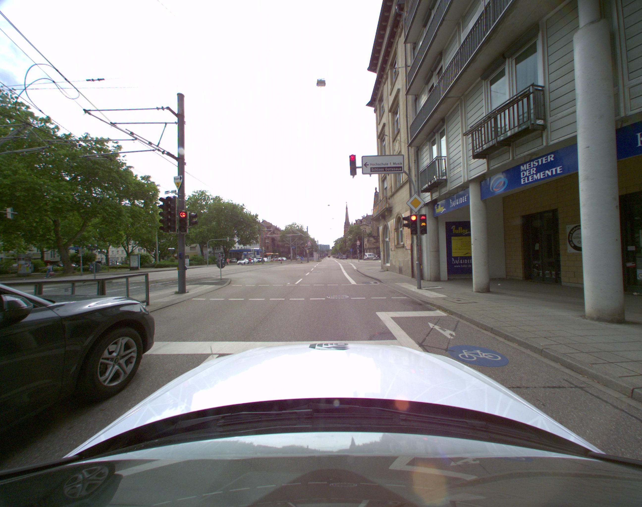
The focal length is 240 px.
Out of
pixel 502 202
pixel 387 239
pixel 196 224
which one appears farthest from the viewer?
pixel 387 239

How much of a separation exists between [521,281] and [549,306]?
5.69 metres

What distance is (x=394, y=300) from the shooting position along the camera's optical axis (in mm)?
7685

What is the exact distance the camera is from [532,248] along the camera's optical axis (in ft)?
36.0

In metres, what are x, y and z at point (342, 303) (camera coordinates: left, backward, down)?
(-0.53, -7.34, 1.55)

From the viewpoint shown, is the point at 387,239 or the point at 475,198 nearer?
the point at 475,198

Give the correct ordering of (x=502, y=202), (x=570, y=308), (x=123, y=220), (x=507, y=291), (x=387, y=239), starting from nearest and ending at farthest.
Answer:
(x=570, y=308), (x=507, y=291), (x=502, y=202), (x=387, y=239), (x=123, y=220)

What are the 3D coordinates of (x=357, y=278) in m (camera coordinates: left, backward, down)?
(-2.00, -15.13, 1.67)

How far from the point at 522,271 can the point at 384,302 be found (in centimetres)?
823

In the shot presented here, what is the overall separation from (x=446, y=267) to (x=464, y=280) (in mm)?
1004

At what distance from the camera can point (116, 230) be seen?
39049mm

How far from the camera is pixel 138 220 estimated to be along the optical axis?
37.1 metres

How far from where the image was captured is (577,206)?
4918 millimetres

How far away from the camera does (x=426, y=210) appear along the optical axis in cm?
1229

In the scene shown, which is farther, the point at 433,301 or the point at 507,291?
the point at 507,291

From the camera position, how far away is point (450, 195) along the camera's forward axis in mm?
10810

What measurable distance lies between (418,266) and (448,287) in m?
3.02

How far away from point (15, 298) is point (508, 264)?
15.3 meters

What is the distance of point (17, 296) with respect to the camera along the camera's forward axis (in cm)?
184

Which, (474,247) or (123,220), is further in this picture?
(123,220)

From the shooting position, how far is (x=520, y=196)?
1104 cm

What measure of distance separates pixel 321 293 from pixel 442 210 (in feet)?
22.2

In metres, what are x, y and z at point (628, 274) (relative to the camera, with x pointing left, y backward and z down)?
(-9.65, -7.65, 0.69)
